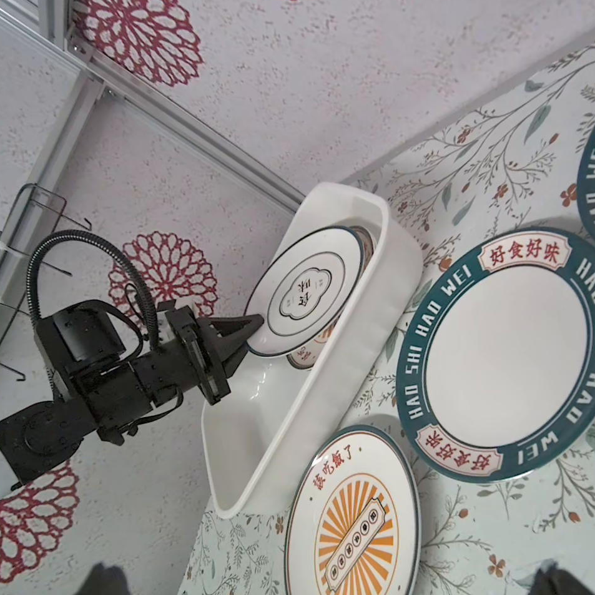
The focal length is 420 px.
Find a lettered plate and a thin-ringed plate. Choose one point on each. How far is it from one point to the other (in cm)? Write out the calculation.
Lettered plate: at (514, 338), depth ≈ 30.5 cm
Thin-ringed plate: at (351, 548), depth ≈ 36.3 cm
Gap in the image plane ≈ 20.5 cm
Depth gap = 36.3 - 30.5 = 5.8 cm
Total distance = sqrt(gap in the image plane^2 + depth gap^2) = sqrt(20.5^2 + 5.8^2) = 21.3 cm
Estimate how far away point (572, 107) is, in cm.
34.0
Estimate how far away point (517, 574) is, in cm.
25.1
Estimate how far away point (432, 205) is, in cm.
44.9
